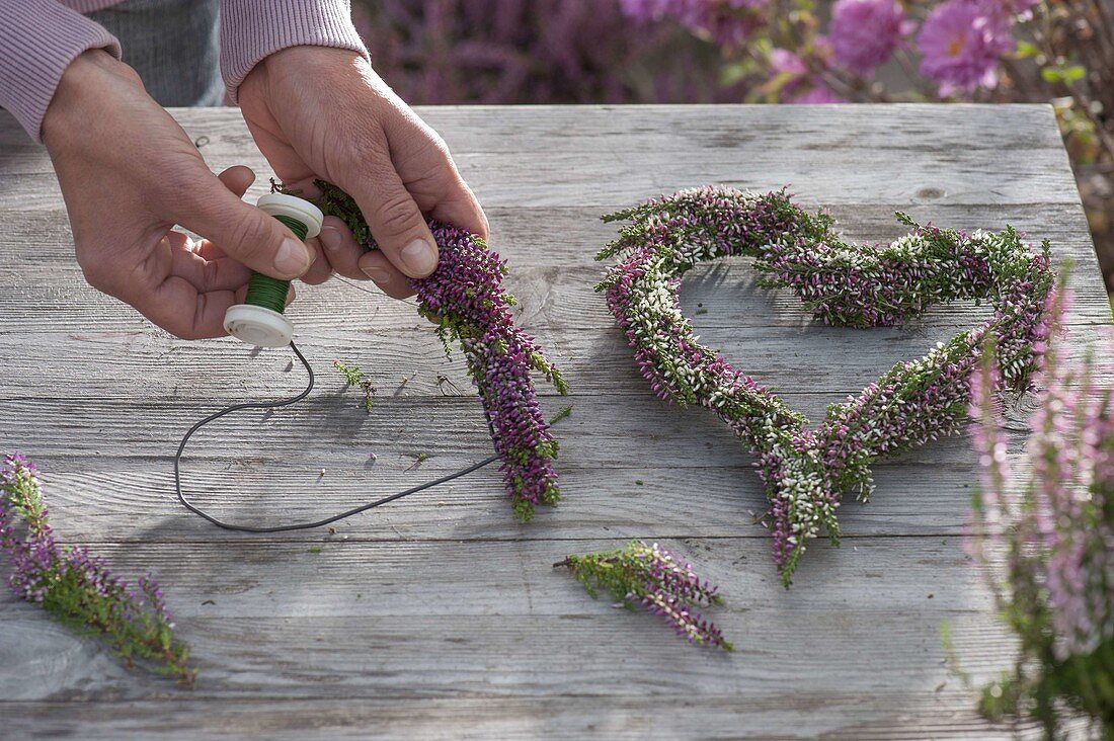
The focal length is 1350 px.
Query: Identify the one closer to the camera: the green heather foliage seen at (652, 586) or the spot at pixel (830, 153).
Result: The green heather foliage seen at (652, 586).
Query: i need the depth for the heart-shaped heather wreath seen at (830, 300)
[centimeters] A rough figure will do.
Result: Approximately 77 cm.
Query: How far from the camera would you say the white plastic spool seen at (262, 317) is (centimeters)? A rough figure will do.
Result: Approximately 69 cm.
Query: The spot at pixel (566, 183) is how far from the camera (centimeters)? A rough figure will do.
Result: Approximately 88 cm.
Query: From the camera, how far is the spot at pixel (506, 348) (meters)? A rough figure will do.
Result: Approximately 0.70 m.
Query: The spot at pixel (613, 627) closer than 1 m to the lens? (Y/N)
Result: Y.
